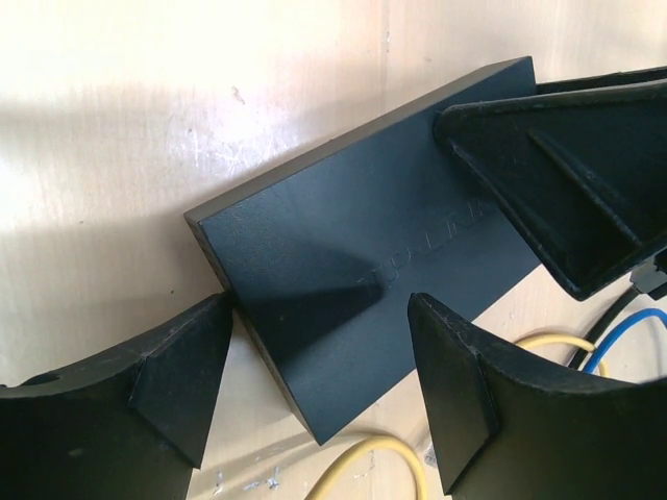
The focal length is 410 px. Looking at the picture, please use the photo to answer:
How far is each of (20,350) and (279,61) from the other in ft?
0.406

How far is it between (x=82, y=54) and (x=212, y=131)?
4.0 cm

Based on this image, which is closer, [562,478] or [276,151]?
[562,478]

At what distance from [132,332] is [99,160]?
5.6 cm

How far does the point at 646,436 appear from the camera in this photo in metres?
0.041

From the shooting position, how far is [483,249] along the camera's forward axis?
0.587 feet

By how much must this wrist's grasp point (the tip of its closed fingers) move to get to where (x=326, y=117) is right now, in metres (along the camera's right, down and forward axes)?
(0.002, -0.069, 0.006)

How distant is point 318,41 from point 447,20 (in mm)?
67

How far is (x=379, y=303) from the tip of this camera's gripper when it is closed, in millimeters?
23

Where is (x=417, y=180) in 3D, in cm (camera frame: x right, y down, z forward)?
(3.0, -2.8, 15.2)

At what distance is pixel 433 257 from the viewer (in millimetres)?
165

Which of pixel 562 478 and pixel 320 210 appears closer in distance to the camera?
pixel 562 478

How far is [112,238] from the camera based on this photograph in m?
0.127

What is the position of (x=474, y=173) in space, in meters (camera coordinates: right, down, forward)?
(0.048, -0.028, 0.140)

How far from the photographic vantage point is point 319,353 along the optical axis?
5.74 inches

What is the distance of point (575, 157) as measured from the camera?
116mm

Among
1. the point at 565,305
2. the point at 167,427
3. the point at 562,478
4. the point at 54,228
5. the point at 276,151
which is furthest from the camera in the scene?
the point at 565,305

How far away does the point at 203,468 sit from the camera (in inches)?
6.25

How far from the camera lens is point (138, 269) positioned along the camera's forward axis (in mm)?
132

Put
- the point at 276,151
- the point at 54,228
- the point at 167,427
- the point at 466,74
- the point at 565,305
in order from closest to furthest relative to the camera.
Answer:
the point at 167,427, the point at 54,228, the point at 276,151, the point at 466,74, the point at 565,305

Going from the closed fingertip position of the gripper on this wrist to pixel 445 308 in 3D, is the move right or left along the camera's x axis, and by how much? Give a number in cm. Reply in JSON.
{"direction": "right", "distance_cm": 3.9}

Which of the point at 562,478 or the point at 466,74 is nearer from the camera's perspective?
the point at 562,478

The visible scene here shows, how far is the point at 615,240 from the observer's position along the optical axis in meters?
0.115

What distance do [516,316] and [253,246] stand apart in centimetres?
18.5

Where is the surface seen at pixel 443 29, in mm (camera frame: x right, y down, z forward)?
(47, -98, 176)

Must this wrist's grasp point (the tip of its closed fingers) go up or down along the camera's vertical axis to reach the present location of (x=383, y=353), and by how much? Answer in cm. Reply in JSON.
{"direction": "down", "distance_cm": 2.3}
